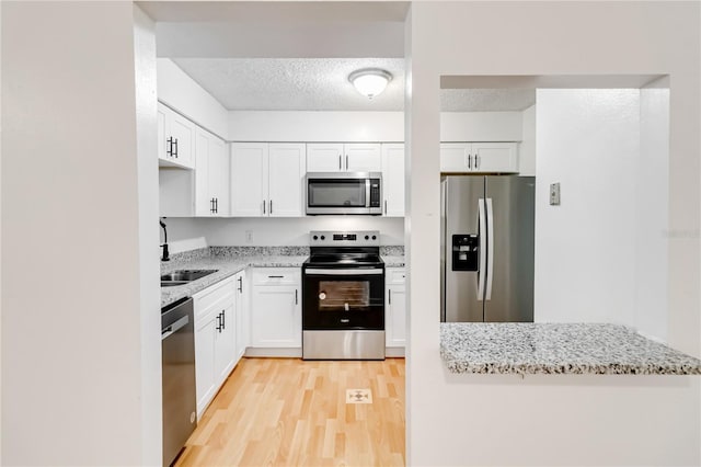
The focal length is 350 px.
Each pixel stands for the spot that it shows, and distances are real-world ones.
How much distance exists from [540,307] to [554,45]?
4.19 feet

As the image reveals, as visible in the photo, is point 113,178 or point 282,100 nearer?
point 113,178

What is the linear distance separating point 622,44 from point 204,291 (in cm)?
232

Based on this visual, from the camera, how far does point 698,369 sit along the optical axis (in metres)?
1.01

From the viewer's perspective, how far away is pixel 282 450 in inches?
76.9

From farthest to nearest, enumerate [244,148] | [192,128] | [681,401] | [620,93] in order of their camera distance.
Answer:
[244,148] → [192,128] → [620,93] → [681,401]

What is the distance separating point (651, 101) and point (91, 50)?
182 centimetres

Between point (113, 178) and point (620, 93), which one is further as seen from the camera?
point (620, 93)

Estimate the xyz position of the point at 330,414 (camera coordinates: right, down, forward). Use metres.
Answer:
(-0.13, 1.19, 2.30)

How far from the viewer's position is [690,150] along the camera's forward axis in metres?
1.11

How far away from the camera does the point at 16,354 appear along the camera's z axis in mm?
1122

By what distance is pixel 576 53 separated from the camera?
1105 mm

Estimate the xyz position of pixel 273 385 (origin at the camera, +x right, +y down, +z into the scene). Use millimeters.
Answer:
(-603, 1185, 2746)

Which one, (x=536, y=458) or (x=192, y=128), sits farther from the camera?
(x=192, y=128)

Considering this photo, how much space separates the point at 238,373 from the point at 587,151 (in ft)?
9.48

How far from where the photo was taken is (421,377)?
1.13m

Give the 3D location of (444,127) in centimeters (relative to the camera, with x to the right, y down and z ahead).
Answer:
(93, -105, 350)

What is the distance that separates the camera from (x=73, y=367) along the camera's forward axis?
1.12 meters

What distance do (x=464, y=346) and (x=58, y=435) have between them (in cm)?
134

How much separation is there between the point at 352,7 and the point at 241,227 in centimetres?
302

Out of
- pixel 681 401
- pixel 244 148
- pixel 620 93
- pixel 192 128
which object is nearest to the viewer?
pixel 681 401

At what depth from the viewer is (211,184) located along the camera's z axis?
3.08m

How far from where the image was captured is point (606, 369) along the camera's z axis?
101 cm
